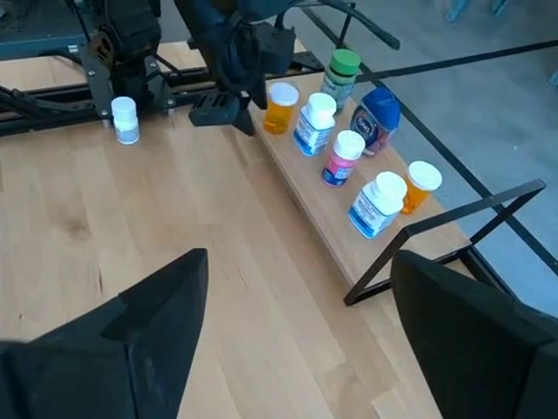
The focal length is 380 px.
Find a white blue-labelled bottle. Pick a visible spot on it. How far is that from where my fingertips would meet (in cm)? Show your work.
Where the fingertips would meet: at (297, 272), depth ~ 10.9 cm
White blue-labelled bottle: at (315, 123), depth ~ 53.0 cm
Ahead = object depth - fingertip depth = 53.0 - 10.9 = 42.1 cm
Right of the fingertips ~ 6.6 cm
Down from the fingertips ~ -13.8 cm
Distance = sqrt(ahead**2 + right**2 + down**2) = sqrt(42.1**2 + 6.6**2 + (-13.8)**2) = 44.8 cm
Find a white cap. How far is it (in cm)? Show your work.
Position in the image: (423, 175)
Edges: (408, 168), (440, 184)
Apparent size = sqrt((440 - 408)**2 + (184 - 168)**2) = 36 px
Real size ~ 4.7 cm
Depth = focal length * real size / apparent size = 380 * 4.7 / 36 = 49.6 cm
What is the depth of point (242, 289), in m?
0.481
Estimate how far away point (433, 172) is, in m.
0.502
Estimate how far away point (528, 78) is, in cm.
267.1
